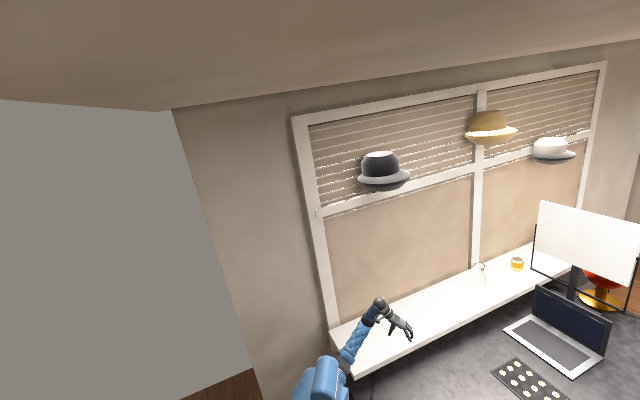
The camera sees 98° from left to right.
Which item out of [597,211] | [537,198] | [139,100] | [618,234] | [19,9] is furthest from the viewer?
[597,211]

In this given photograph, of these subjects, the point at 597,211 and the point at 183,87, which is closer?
the point at 183,87

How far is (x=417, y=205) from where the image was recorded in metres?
2.325

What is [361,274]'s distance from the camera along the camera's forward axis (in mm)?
2303

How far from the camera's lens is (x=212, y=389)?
9.802 feet

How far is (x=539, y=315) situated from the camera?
88.84 inches

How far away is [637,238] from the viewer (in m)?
1.818

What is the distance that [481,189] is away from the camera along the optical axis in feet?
8.244

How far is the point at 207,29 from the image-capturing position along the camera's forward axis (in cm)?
23.5

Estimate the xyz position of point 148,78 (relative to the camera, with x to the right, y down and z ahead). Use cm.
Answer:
(-26.4, -18.7, 43.1)

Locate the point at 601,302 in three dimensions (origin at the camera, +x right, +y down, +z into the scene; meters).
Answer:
(2.113, 0.769, 2.106)

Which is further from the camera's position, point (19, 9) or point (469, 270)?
point (469, 270)

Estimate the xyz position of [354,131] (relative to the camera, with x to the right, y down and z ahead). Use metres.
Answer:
(0.238, -0.472, 1.932)

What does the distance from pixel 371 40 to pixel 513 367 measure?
242.3cm

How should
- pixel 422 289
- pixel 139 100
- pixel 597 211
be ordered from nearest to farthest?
pixel 139 100, pixel 422 289, pixel 597 211

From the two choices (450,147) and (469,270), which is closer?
(450,147)

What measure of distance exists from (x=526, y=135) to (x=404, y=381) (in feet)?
7.742

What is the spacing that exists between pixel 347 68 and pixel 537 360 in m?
2.398

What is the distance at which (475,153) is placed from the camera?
2.369 meters

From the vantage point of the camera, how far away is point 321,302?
90.35 inches

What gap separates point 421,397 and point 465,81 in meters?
2.335

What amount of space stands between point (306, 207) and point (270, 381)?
1527 millimetres

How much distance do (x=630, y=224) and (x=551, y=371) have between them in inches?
43.40
